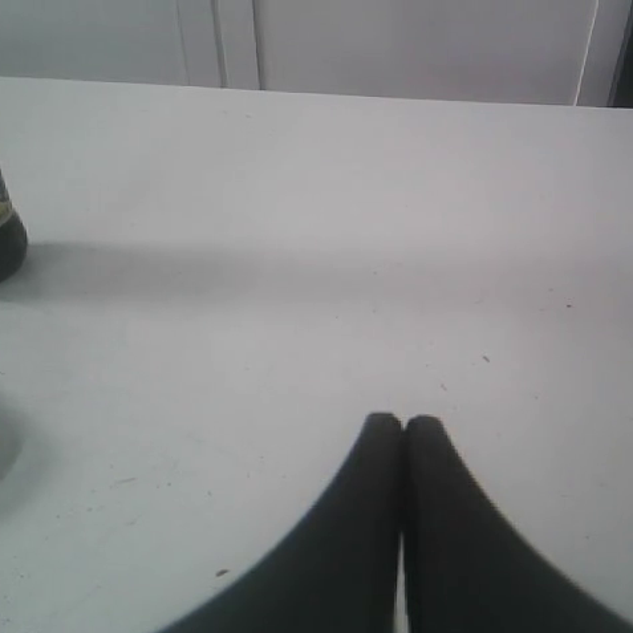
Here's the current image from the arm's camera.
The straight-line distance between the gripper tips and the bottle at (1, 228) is 36 centimetres.
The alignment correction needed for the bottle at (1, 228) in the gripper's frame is 23 centimetres left and 3 centimetres down.
